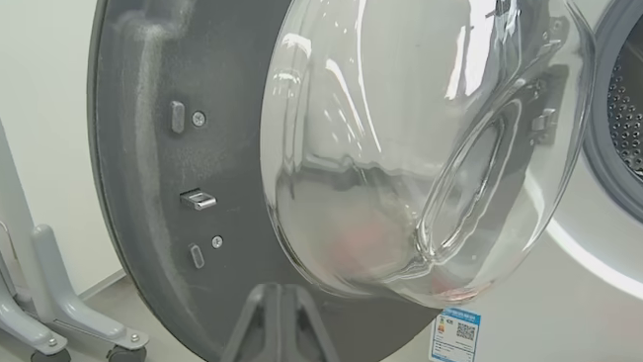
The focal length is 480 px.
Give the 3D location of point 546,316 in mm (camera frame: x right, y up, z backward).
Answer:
(295, -176, -623)

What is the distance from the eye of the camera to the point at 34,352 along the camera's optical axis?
0.609 metres

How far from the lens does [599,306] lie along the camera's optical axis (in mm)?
593

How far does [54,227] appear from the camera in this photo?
30.33 inches

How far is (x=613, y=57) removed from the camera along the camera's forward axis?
0.513 meters

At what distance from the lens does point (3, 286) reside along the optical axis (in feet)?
2.451

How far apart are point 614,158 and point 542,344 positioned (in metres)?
0.256

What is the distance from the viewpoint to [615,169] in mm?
557

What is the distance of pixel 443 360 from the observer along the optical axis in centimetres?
70.1

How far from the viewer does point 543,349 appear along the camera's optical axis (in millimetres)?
635

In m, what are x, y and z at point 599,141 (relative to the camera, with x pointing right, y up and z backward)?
(0.306, 0.041, -0.555)

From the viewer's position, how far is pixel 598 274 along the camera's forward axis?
0.576m

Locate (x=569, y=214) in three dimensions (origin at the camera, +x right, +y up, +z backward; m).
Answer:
(0.298, -0.041, -0.590)
